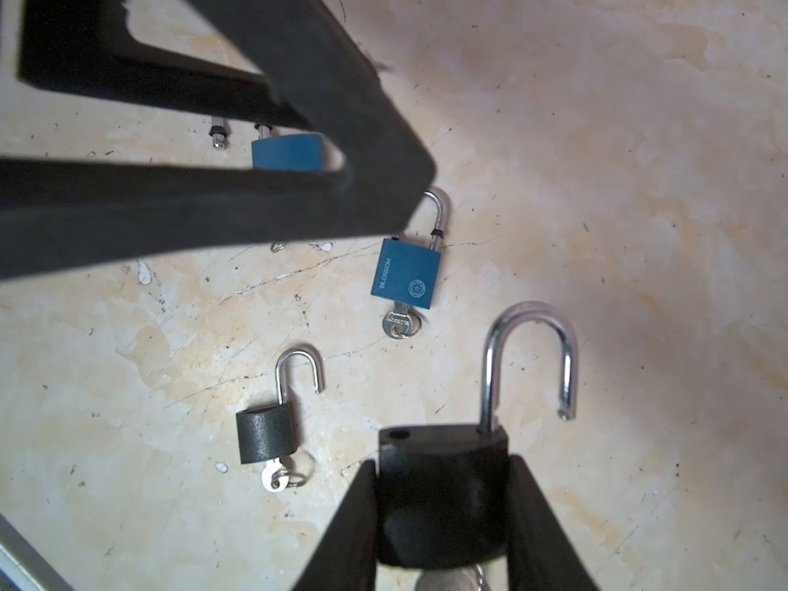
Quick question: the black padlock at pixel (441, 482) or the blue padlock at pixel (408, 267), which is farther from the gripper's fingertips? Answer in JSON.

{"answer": "blue padlock"}

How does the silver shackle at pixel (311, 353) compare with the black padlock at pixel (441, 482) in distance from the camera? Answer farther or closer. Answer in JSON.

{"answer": "farther"}

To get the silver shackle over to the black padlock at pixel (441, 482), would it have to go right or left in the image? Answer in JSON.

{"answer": "right"}

